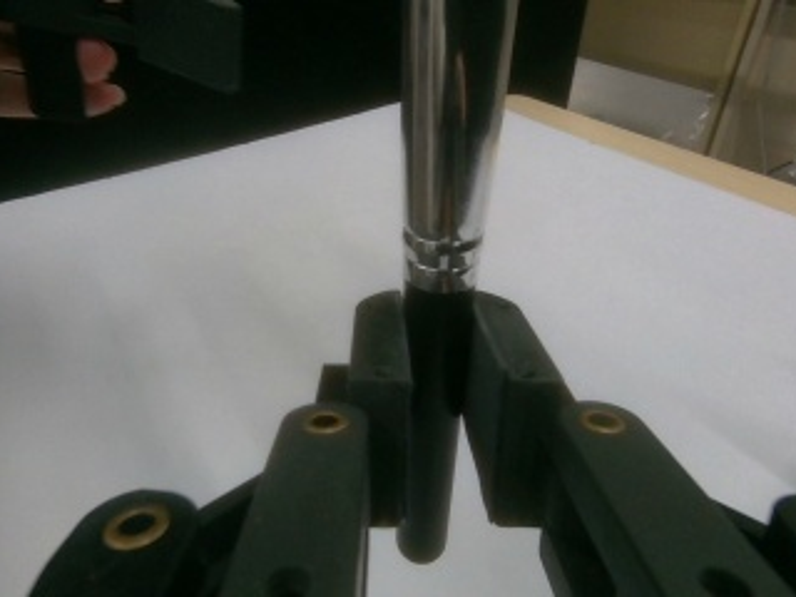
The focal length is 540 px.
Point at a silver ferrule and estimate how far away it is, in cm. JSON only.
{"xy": [458, 31], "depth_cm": 5.8}
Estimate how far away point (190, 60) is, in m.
0.165
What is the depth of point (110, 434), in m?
0.244
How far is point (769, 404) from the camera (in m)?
0.238
